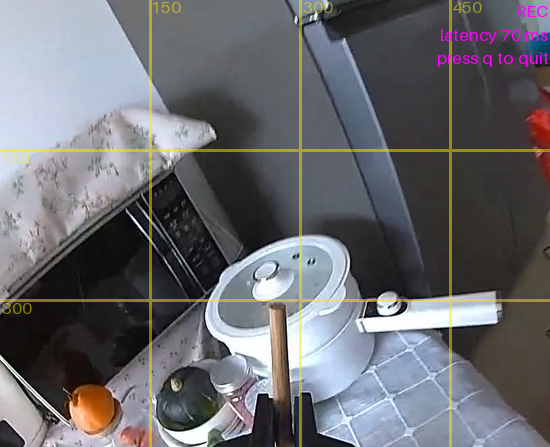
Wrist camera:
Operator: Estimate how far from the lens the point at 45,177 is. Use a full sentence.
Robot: From the viewpoint of this photo, the point at 45,177 is 57.0 cm away.
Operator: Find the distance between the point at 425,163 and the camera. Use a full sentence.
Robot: Relative to the camera, the point at 425,163 sits at a depth of 65.3 cm.
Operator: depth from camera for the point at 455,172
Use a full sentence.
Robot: The point at 455,172 is at a depth of 71.7 cm.
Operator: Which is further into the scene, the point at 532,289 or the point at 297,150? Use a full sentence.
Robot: Comparing the point at 297,150 and the point at 532,289, the more distant object is the point at 532,289.
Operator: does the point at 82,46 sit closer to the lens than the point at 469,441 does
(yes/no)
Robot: No.
